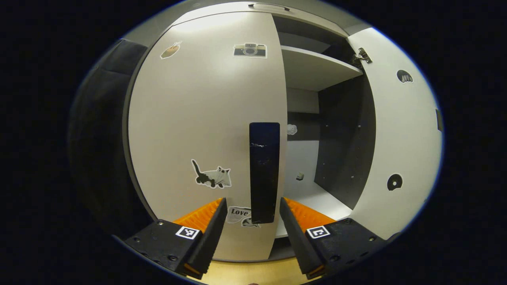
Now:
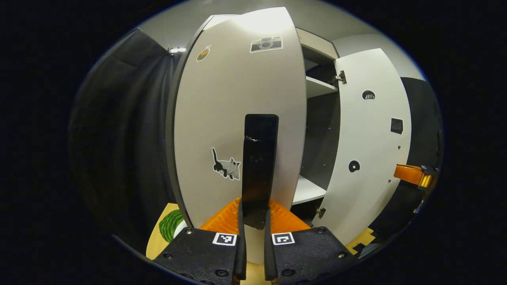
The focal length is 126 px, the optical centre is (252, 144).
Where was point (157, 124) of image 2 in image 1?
hidden
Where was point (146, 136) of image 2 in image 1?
hidden
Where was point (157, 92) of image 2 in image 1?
hidden
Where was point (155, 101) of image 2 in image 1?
hidden
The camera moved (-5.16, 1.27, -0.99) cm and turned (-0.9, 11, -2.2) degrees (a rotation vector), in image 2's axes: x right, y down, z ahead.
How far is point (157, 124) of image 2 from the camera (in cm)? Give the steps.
Same point in image 1: hidden, so can't triangulate
Depth ~ 62.1 cm
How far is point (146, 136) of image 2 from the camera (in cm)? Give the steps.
Same point in image 1: hidden, so can't triangulate
Depth ~ 58.5 cm
